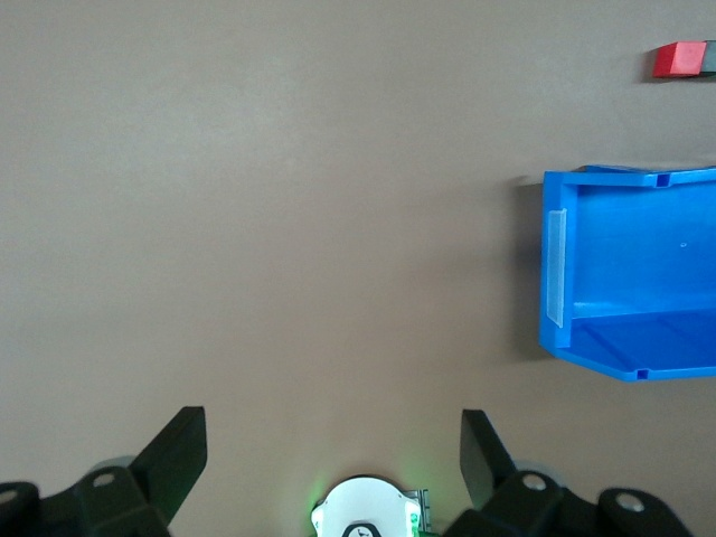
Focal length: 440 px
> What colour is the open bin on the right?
The open bin is blue.
> When you look at this picture and think about how far things are from the camera, which would you say is nearer, the spot at pixel x=298, y=82 or the spot at pixel x=373, y=376?
spot at pixel x=298, y=82
> Which one's further back, the spot at pixel x=374, y=389 or the red cube at x=676, y=59?
spot at pixel x=374, y=389
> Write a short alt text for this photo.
A robot gripper's view of a plain surface with a plastic bin and a small block near the right edge.
> Say how far the spot at pixel x=226, y=176 is from the red cube at x=676, y=59. (Unit: cm) Just the number.
56.9
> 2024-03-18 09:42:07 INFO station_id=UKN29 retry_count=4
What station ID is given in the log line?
The station ID is UKN29.
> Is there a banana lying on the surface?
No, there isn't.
